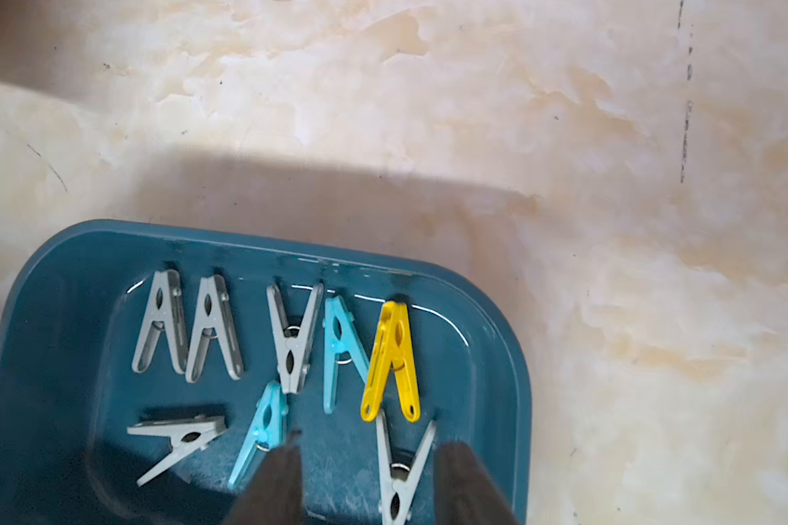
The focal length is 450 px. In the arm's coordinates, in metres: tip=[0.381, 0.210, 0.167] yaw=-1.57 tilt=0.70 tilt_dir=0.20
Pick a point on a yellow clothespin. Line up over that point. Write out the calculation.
Yellow clothespin: pixel (390, 355)
Where the gripper would land: (405, 396)
Gap right in the picture ≈ -0.007 m
Gap up in the picture ≈ 0.019 m
Picture right, in the arm's axes = (cos(yaw), sin(yaw)) = (cos(-1.57), sin(-1.57)) = (0.001, -1.000)
Picture up, in the arm's axes = (-sin(yaw), cos(yaw)) = (1.000, 0.001)
Move = gap right × picture right + gap up × picture up = -0.007 × (0.001, -1.000) + 0.019 × (1.000, 0.001) = (0.019, 0.007) m
Goal = tip + move = (0.381, 0.210) + (0.019, 0.007) = (0.400, 0.217) m
Distance to move = √(0.019² + 0.007²) = 0.02025 m
Lined up before moving (within 0.02 m)? 0.02025 ≥ 0.02, so no
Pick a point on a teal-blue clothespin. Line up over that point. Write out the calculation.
Teal-blue clothespin: pixel (341, 335)
Where the gripper would land: (405, 396)
Gap right in the picture ≈ -0.034 m
Gap up in the picture ≈ 0.028 m
Picture right, in the arm's axes = (cos(yaw), sin(yaw)) = (cos(-1.57), sin(-1.57)) = (0.001, -1.000)
Picture up, in the arm's axes = (-sin(yaw), cos(yaw)) = (1.000, 0.001)
Move = gap right × picture right + gap up × picture up = -0.034 × (0.001, -1.000) + 0.028 × (1.000, 0.001) = (0.028, 0.034) m
Goal = tip + move = (0.381, 0.210) + (0.028, 0.034) = (0.409, 0.244) m
Distance to move = √(0.028² + 0.034²) = 0.044 m
Lined up before moving (within 0.02 m)? 0.044 ≥ 0.02, so no
